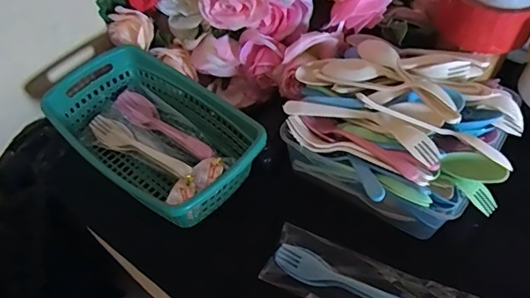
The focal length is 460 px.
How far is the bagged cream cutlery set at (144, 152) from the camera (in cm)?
54.1
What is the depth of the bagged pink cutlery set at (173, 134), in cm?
55.3
